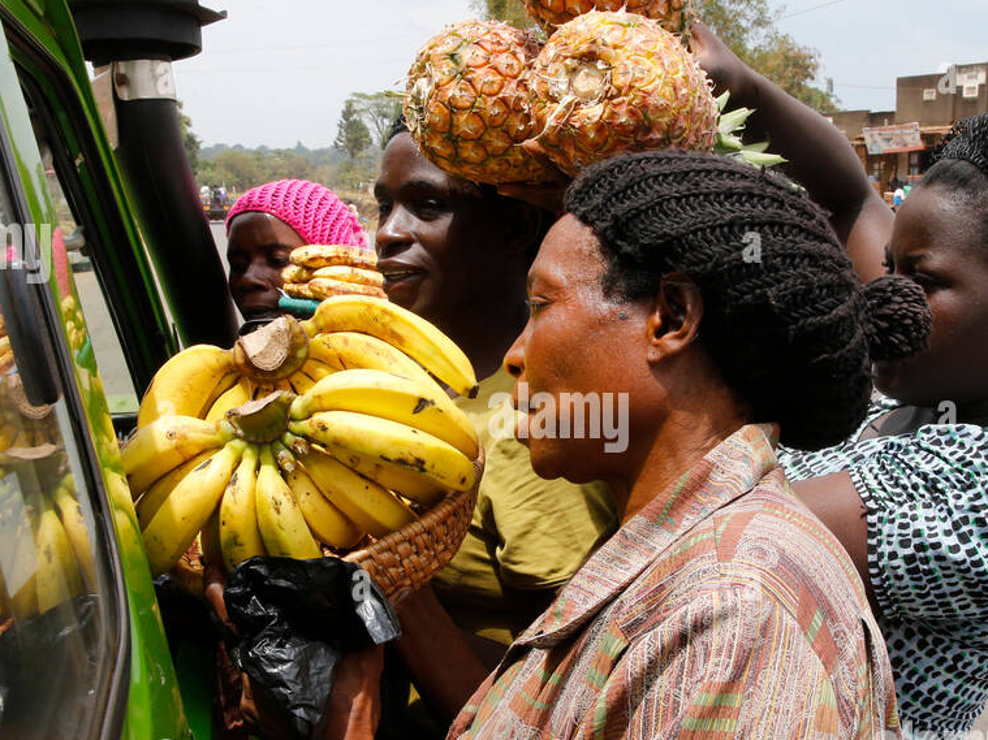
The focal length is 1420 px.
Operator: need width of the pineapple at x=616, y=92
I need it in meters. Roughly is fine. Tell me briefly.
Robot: Edge to edge, the pineapple at x=616, y=92 spans 0.15 m.
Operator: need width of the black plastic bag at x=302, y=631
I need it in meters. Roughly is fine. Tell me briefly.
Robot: Edge to edge, the black plastic bag at x=302, y=631 spans 0.13 m.
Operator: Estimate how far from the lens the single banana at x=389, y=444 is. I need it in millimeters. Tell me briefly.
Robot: The distance from the camera to the single banana at x=389, y=444 is 1159 mm.
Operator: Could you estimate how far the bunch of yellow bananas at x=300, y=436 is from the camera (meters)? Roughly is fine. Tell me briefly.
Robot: The z-distance from the camera to the bunch of yellow bananas at x=300, y=436 is 1.19 m.
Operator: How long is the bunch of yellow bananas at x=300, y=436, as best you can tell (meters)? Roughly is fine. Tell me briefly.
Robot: At full length, the bunch of yellow bananas at x=300, y=436 measures close to 0.30 m.
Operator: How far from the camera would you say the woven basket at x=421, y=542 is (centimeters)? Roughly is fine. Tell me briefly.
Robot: The woven basket at x=421, y=542 has a depth from the camera of 118 cm.
